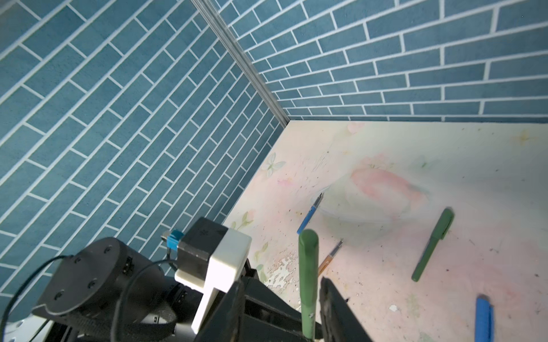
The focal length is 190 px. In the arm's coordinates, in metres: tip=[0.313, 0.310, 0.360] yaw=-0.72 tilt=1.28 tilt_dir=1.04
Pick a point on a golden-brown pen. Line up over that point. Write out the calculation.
Golden-brown pen: pixel (329, 257)
Going straight down, the gripper lands: below the image
Offset right in the image: about -0.077 m
Offset up in the image: about 0.149 m
Image right, in the arm's axes = (cos(yaw), sin(yaw)) = (cos(-0.72), sin(-0.72)) = (0.752, -0.659)
Image up, in the arm's axes = (-sin(yaw), cos(yaw)) = (0.659, 0.752)
Move = offset right * image right + offset up * image up = -0.077 * (0.752, -0.659) + 0.149 * (0.659, 0.752) = (0.040, 0.163) m
Target = tip + move = (0.313, 0.310) + (0.040, 0.163) = (0.353, 0.473) m
Length of the move = sqrt(0.040^2 + 0.163^2) = 0.168 m
Lined up before the move (within 0.02 m)? 0.168 >= 0.02, so no
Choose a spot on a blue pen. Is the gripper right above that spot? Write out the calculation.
Blue pen: pixel (310, 214)
Going straight down, the gripper lands: below the image
Offset right in the image: about -0.107 m
Offset up in the image: about 0.265 m
Image right, in the arm's axes = (cos(yaw), sin(yaw)) = (cos(-0.72), sin(-0.72)) = (0.752, -0.659)
Image up, in the arm's axes = (-sin(yaw), cos(yaw)) = (0.659, 0.752)
Move = offset right * image right + offset up * image up = -0.107 * (0.752, -0.659) + 0.265 * (0.659, 0.752) = (0.094, 0.270) m
Target = tip + move = (0.313, 0.310) + (0.094, 0.270) = (0.407, 0.580) m
Length of the move = sqrt(0.094^2 + 0.270^2) = 0.286 m
Lined up (within 0.02 m)? 0.286 >= 0.02, so no
